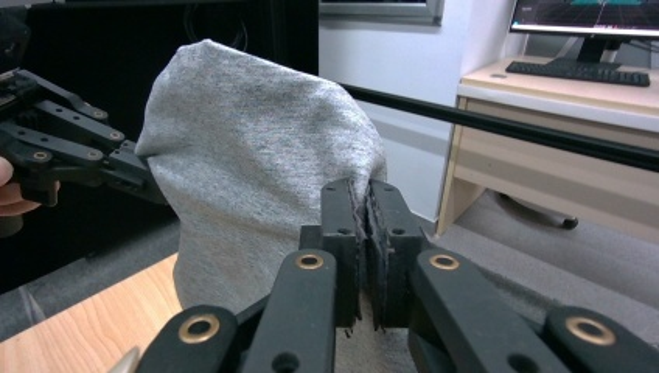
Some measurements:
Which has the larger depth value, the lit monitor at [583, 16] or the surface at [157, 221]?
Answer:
the surface at [157, 221]
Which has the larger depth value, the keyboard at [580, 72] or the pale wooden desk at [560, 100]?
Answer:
the keyboard
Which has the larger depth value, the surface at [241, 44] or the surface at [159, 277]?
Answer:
the surface at [241, 44]
